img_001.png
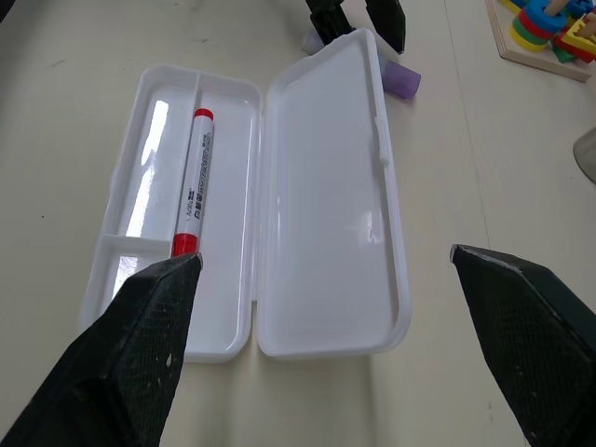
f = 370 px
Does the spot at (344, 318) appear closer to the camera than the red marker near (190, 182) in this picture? Yes
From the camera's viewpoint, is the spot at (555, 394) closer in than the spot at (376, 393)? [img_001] Yes
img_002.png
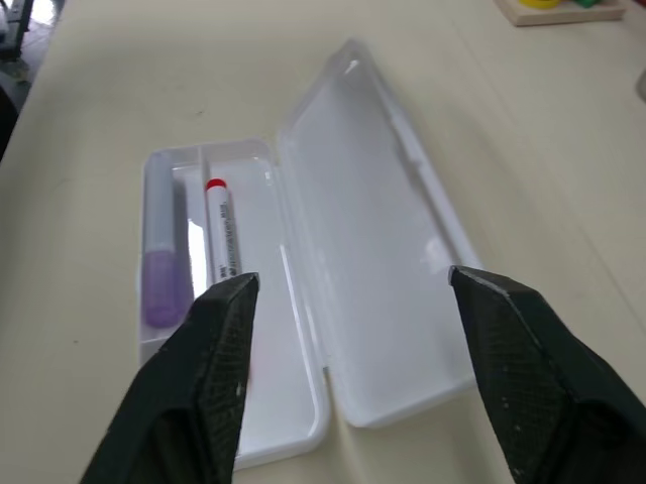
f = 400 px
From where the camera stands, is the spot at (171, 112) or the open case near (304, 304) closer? The open case near (304, 304)
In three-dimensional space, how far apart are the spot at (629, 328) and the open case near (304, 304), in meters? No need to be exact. About 0.19 m
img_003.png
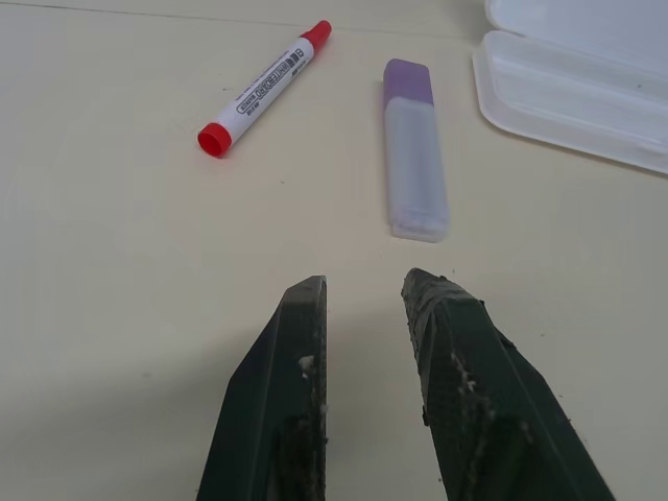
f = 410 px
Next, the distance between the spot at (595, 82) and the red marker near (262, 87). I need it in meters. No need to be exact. About 0.25 m
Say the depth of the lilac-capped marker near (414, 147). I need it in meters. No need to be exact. About 0.20 m
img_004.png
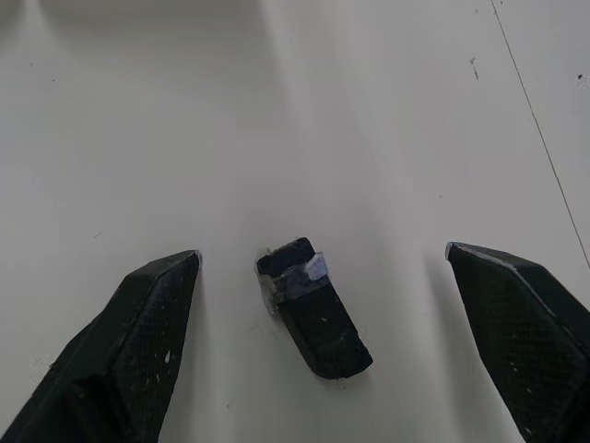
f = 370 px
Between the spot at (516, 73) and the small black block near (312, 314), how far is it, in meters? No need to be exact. About 0.15 m
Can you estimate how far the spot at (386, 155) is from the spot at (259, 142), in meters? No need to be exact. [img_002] About 0.13 m
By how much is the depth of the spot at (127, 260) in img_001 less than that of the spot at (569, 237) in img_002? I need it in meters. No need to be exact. 0.05 m
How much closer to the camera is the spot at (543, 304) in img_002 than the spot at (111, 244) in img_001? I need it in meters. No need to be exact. 0.14 m
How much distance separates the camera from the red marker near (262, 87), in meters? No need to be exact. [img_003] About 0.20 m
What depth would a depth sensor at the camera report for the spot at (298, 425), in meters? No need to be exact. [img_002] About 0.19 m
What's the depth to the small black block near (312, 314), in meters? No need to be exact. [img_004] About 0.10 m
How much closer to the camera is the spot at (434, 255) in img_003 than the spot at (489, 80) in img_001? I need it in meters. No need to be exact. 0.22 m
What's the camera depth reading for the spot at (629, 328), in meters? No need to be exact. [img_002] About 0.23 m
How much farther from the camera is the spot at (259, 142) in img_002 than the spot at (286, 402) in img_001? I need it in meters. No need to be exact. 0.08 m
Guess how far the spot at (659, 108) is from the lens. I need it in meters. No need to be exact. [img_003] About 0.30 m
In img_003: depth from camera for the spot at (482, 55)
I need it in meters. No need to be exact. About 0.28 m
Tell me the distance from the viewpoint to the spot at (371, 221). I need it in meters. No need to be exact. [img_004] About 0.12 m
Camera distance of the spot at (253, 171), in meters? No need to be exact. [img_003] About 0.19 m
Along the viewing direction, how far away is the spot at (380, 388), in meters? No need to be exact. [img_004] About 0.11 m
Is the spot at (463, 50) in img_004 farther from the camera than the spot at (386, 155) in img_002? No
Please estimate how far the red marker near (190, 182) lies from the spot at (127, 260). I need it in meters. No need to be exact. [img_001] About 0.06 m
